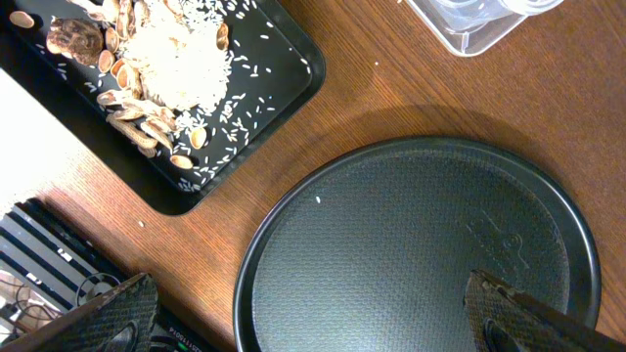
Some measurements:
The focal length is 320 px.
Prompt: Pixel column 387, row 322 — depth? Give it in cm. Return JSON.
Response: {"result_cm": 33.9}

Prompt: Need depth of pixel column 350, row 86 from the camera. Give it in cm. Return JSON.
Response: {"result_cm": 28.9}

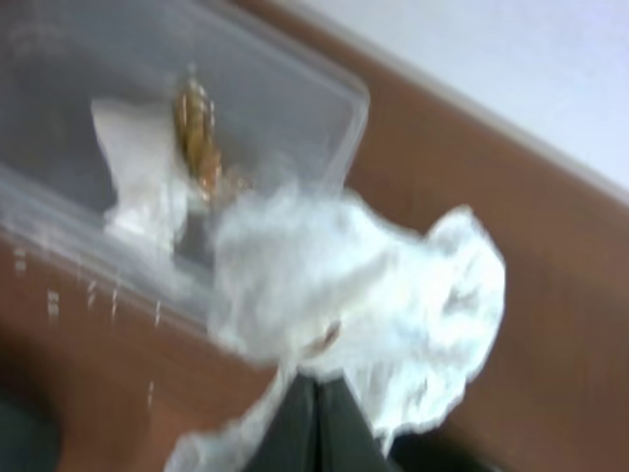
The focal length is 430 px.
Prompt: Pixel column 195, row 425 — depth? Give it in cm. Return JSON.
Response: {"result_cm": 29.0}

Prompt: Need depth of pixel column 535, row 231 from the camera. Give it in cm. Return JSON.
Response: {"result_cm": 44.7}

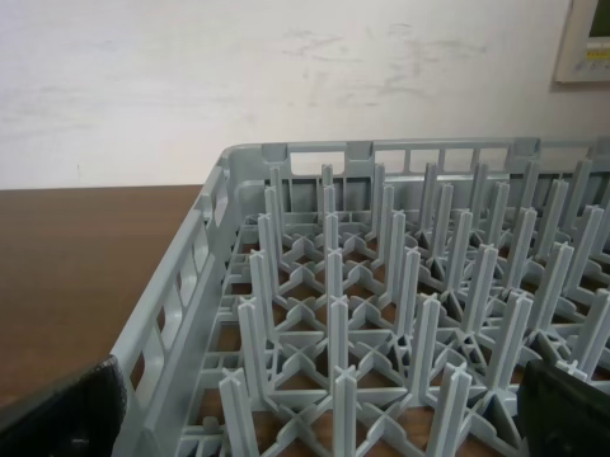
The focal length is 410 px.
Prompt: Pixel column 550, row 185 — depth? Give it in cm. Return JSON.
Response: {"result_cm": 47.2}

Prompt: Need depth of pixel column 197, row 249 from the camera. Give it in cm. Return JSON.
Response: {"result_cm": 32.6}

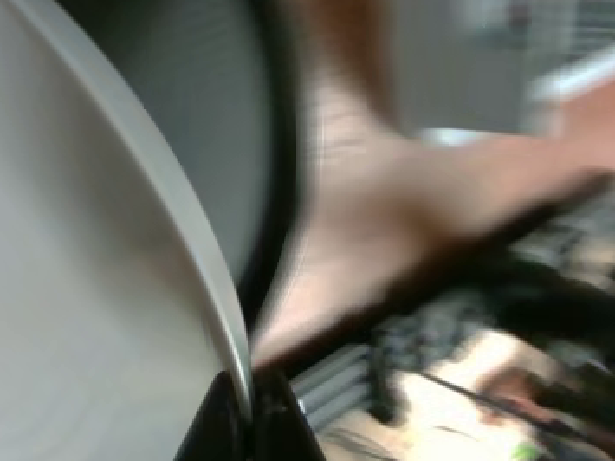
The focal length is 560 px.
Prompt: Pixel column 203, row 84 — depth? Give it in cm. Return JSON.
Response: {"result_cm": 28.2}

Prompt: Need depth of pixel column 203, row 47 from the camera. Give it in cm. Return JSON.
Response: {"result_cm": 27.5}

